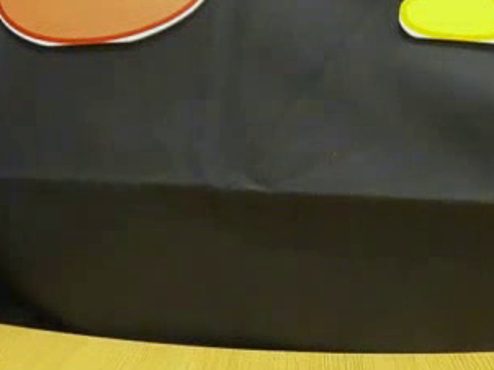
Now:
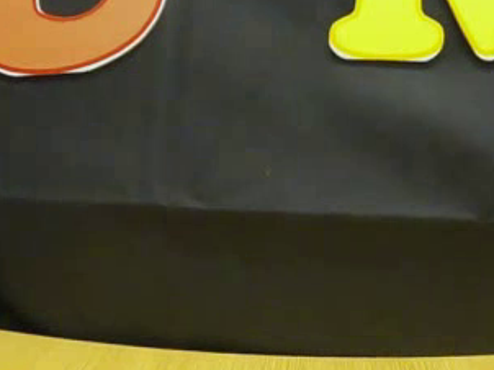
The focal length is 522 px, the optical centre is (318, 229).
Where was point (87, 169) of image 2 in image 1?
[130, 147]
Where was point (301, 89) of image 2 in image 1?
[368, 67]
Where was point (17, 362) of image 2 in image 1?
[41, 362]
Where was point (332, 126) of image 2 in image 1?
[403, 107]
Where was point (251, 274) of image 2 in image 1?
[311, 264]
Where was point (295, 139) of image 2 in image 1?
[363, 119]
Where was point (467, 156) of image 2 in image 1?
out of view
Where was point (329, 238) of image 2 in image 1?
[398, 225]
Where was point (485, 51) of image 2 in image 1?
out of view
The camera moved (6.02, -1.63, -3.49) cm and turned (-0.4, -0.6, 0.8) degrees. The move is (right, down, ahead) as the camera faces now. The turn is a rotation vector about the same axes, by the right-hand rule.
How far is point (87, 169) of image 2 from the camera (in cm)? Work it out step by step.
In image 1: (130, 147)
Lens distortion: too large to triangulate
Depth by eye ≈ 45.3 cm
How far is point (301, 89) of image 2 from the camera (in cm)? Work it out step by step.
In image 1: (368, 67)
Lens distortion: too large to triangulate
Depth by eye ≈ 44.9 cm
